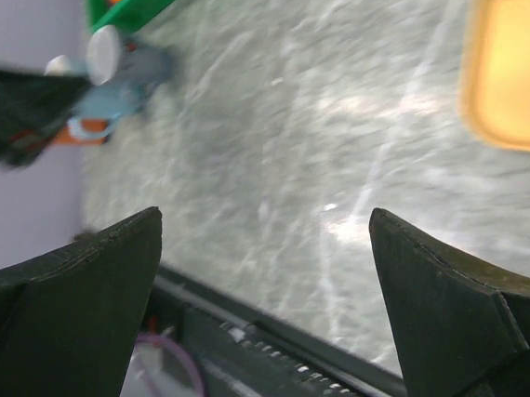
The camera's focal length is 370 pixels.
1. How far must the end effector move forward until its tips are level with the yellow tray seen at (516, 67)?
13.0 centimeters
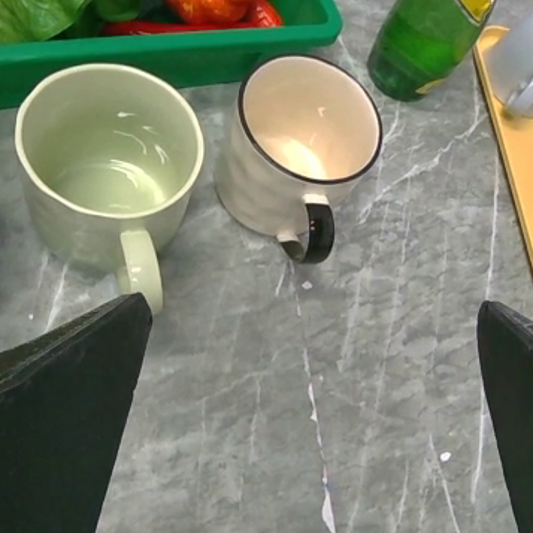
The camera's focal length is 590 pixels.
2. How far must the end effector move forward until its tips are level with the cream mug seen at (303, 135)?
23.9 centimeters
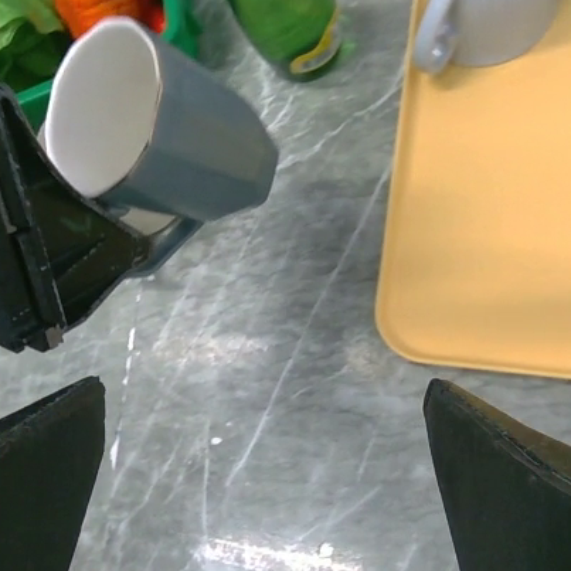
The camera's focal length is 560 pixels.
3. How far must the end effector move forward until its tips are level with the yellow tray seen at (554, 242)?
18.0 centimeters
